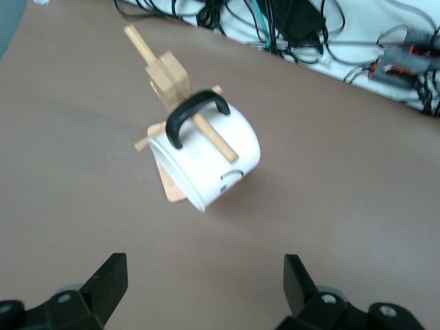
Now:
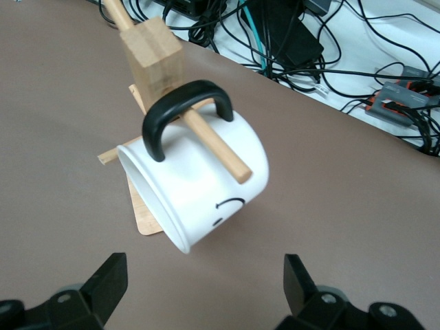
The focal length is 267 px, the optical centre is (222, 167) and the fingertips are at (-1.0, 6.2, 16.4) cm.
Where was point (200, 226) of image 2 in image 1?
[210, 192]
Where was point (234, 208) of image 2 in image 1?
[235, 178]
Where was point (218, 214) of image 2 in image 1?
[223, 182]
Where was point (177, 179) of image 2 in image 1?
[191, 160]
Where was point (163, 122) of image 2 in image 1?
[179, 122]
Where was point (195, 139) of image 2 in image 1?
[202, 132]
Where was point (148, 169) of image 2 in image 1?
[172, 155]
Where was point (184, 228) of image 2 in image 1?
[199, 194]
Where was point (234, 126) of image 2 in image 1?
[229, 119]
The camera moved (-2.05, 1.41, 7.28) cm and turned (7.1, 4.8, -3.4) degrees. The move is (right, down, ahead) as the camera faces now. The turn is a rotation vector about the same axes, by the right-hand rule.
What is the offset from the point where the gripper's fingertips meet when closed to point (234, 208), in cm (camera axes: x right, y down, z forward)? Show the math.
Match in image 1: (235, 178)
Lens distortion: small
Corrected for the turn = (235, 178) rotated by (-7.1, -4.8, 3.4) degrees = (211, 212)
Shift in x = 211 − 234 = -23 px
Pixels from centre = 211 − 222 = -11 px
Depth = (focal length × move right − pixels from centre × move ahead) ÷ shift = (267 × (-2.05) − (-11) × 7.28) ÷ (-23) = (-547.35 − (-80.08)) ÷ (-23) = -467.27 ÷ (-23) = 20.3 cm
Right of the camera = (x − centre x) × depth ÷ focal length = (234 − 222) × 20.3 ÷ 267 = 0.9 cm
Down from the camera = (y − centre y) × depth ÷ focal length = (208 − 167) × 20.3 ÷ 267 = 3.1 cm
From the fingertips = (right, down, depth) − fingertips = (0.9, 3.1, 20.3) − (-1.0, 6.2, 16.4) = (1.9, -3.1, 3.9) cm
Between the fingers? no
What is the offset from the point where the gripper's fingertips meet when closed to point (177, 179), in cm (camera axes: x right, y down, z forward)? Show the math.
Match in image 1: (191, 160)
Lens distortion: small
Corrected for the turn = (191, 160) rotated by (-7.1, -4.8, 3.4) degrees = (167, 191)
Shift in y = 191 − 179 = 12 px
Pixels from centre = 191 − 167 = 24 px
Depth = (focal length × move down − pixels from centre × move ahead) ÷ shift = (267 × 1.41 − 24 × 7.28) ÷ 12 = (376.47 − 174.72) ÷ 12 = 201.75 ÷ 12 = 16.8 cm
Right of the camera = (x − centre x) × depth ÷ focal length = (177 − 222) × 16.8 ÷ 267 = -2.8 cm
Down from the camera = (y − centre y) × depth ÷ focal length = (179 − 167) × 16.8 ÷ 267 = 0.8 cm
From the fingertips = (right, down, depth) − fingertips = (-2.8, 0.8, 16.8) − (-1.0, 6.2, 16.4) = (-1.8, -5.4, 0.4) cm
Between the fingers? no
